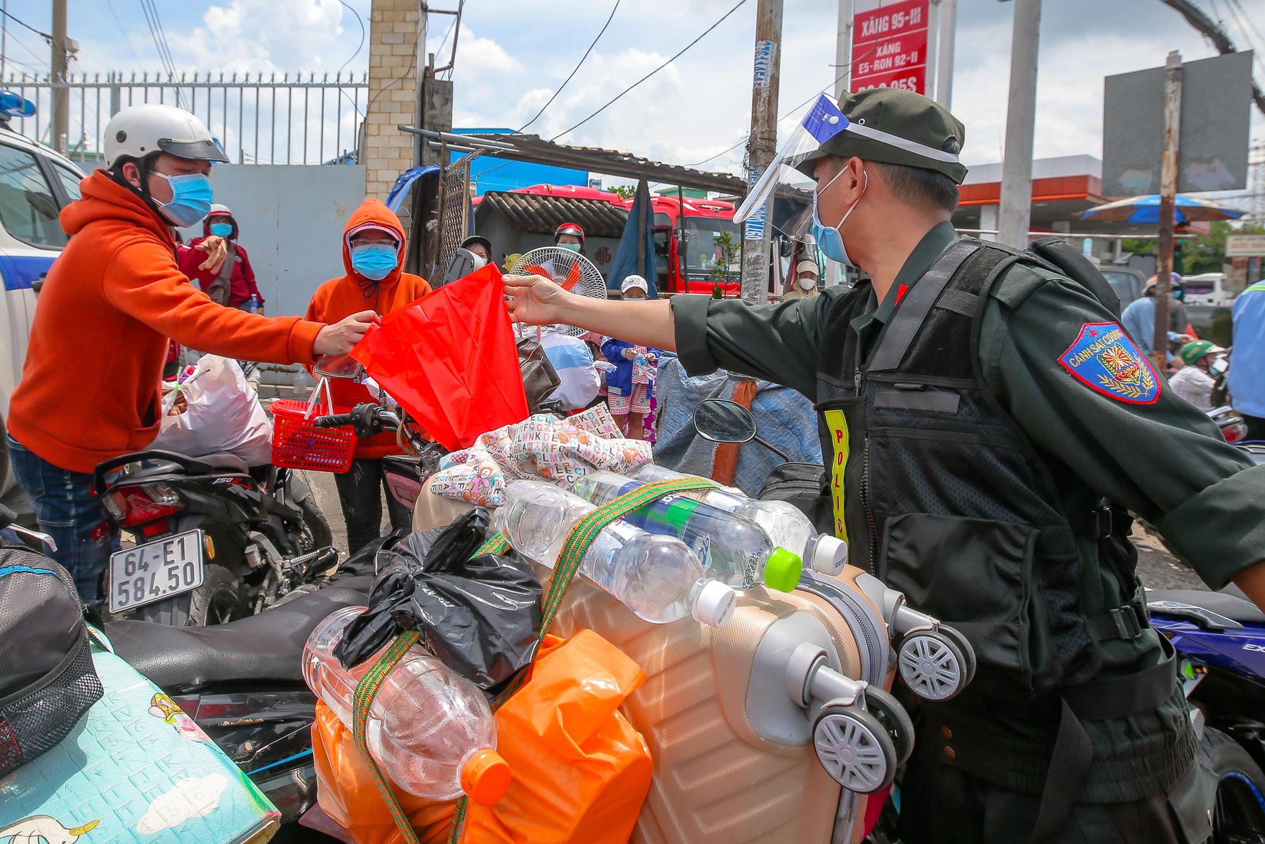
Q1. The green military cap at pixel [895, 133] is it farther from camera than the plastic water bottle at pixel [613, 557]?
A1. Yes

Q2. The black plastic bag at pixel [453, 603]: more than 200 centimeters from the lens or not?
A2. No

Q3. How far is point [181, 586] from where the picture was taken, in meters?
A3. That's 2.096 meters.

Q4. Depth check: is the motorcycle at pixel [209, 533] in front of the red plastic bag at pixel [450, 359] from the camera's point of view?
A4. No

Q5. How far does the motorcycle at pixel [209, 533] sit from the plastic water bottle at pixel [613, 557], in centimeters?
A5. My estimate is 153.4 centimeters.

